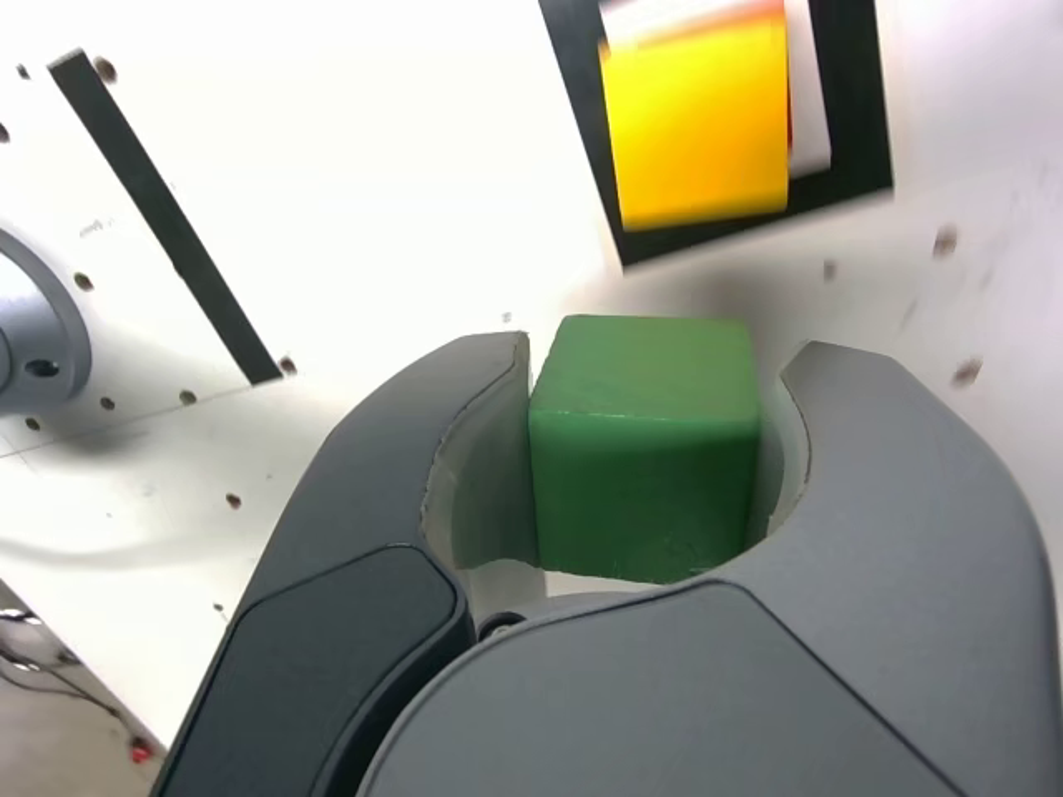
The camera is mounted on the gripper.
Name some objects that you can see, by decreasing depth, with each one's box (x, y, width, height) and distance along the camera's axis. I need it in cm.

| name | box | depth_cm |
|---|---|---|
| gray metal cylinder | [0, 229, 91, 183] | 30.8 |
| black strip | [50, 50, 231, 334] | 25.4 |
| black strip | [540, 0, 354, 266] | 20.2 |
| yellow block | [600, 13, 189, 216] | 15.2 |

